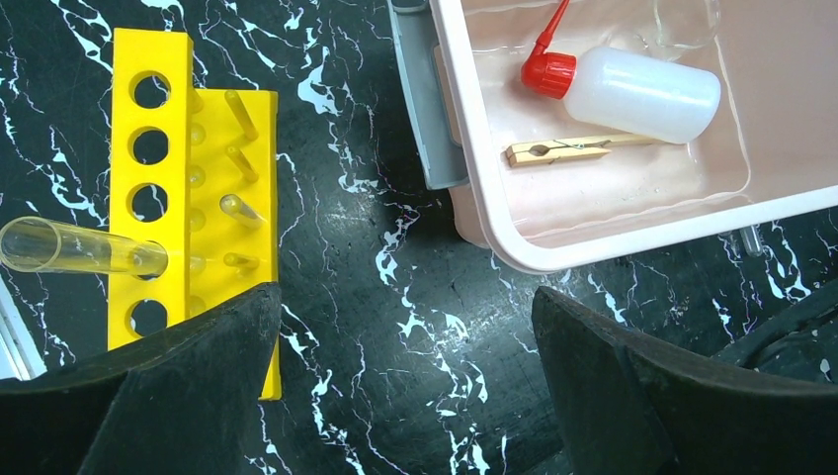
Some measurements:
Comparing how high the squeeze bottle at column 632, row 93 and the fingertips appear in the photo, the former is higher.
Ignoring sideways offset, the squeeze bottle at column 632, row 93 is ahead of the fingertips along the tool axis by 21 cm.
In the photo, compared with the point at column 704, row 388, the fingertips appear higher.
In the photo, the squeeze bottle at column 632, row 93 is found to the right of the gripper.
